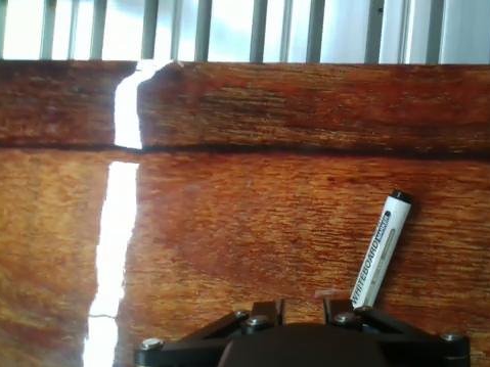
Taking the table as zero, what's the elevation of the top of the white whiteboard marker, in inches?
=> 0.6
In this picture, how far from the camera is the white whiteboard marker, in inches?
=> 11.5
